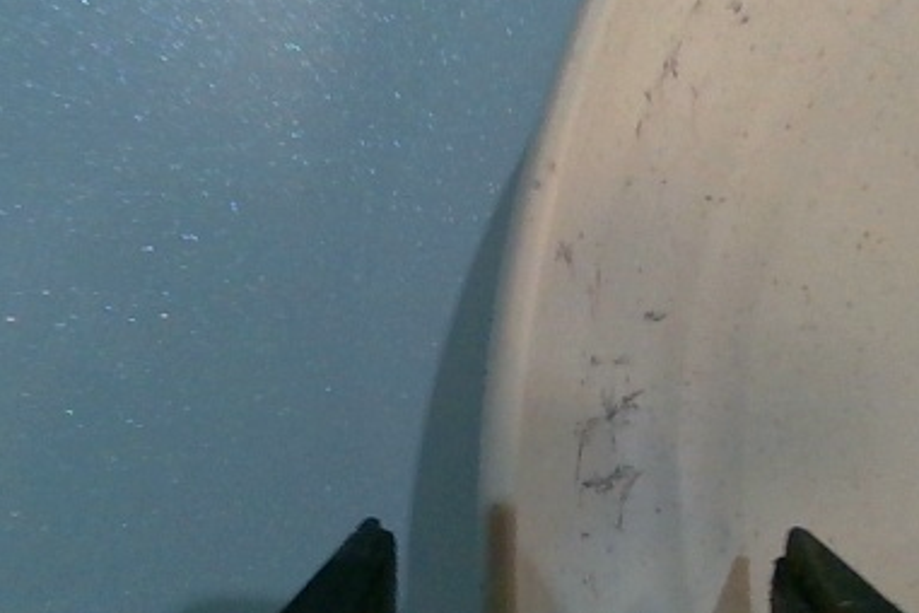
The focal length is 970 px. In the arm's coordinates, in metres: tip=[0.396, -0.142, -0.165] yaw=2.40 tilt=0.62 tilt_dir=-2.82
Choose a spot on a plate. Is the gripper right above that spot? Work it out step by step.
Plate: at (893, 242)
Where the gripper would land: (582, 556)
Offset right in the image ≈ 0.043 m
Offset up in the image ≈ 0.037 m
Image right, in the arm's axes = (cos(yaw), sin(yaw)) = (cos(2.40), sin(2.40)) = (-0.737, 0.675)
Image up, in the arm's axes = (-sin(yaw), cos(yaw)) = (-0.675, -0.737)
Move = offset right × image right + offset up × image up = 0.043 × (-0.737, 0.675) + 0.037 × (-0.675, -0.737) = (-0.057, 0.002) m
New position = tip + move = (0.396, -0.142) + (-0.057, 0.002) = (0.339, -0.140) m
Distance to move = √((-0.057)² + 0.002²) = 0.057 m
Lined up (within 0.02 m)? 0.057 ≥ 0.02, so no
